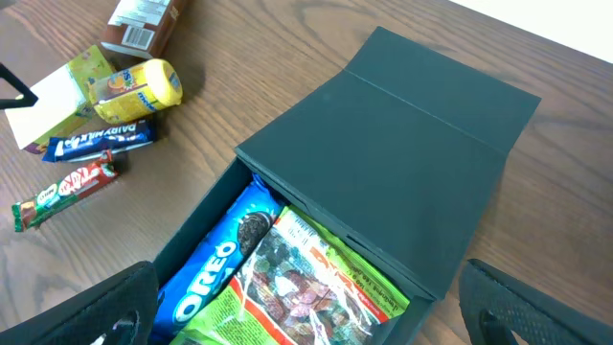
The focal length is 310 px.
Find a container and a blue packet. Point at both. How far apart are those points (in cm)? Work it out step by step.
Container: at (141, 90), depth ≈ 35.3 cm
Blue packet: at (228, 243), depth ≈ 28.6 cm
Gap across the image ≈ 19.7 cm
Depth gap = 35.3 - 28.6 = 6.7 cm
Straight-line distance = sqrt(gap across the image^2 + depth gap^2) = sqrt(19.7^2 + 6.7^2) = 20.8 cm
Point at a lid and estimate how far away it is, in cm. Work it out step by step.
Position in the image: (384, 151)
Opposite edges: (296, 105), (488, 198)
Span in the image = sqrt((488 - 296)^2 + (198 - 105)^2) = 213 px
True span ≈ 20.0 cm
Distance = focal length * true span / span in the image = 310 * 20.0 / 213 = 29.1 cm
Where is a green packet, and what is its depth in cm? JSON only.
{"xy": [307, 295], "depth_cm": 27.9}
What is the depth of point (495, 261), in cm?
28.6
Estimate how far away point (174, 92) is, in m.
0.37
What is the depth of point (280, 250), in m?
0.29
